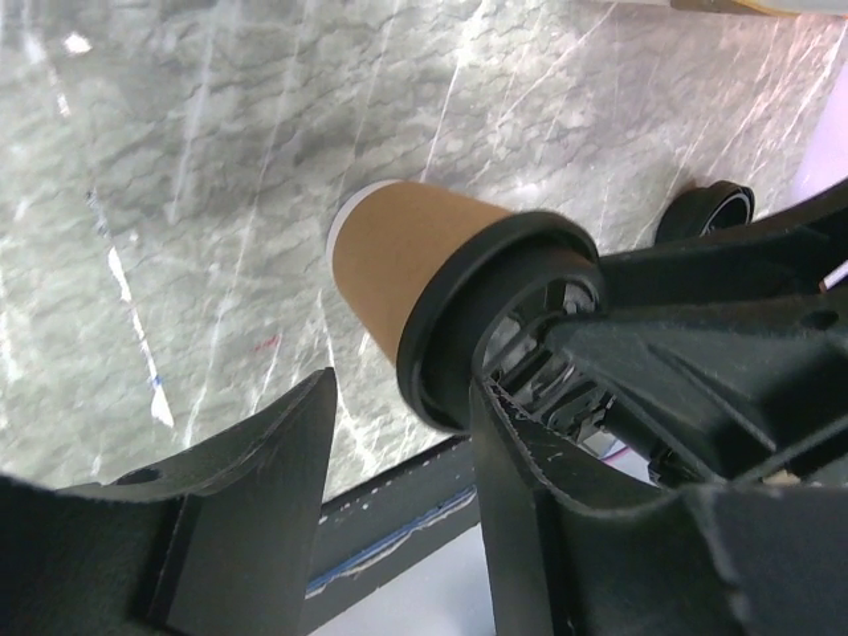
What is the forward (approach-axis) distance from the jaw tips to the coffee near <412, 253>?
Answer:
It's 1.9 inches.
